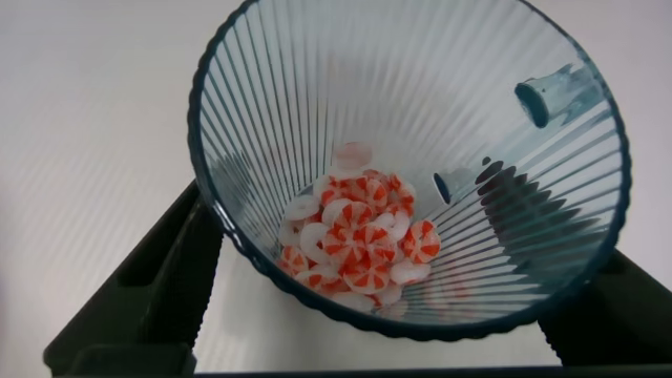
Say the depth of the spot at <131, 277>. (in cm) 7.5 cm.
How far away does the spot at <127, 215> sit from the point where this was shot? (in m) 0.164 m.
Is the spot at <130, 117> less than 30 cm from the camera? Yes
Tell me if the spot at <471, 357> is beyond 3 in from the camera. Yes
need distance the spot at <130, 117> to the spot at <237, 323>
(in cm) About 12.6 cm apart.
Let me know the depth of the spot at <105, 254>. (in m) The depth is 0.156 m.
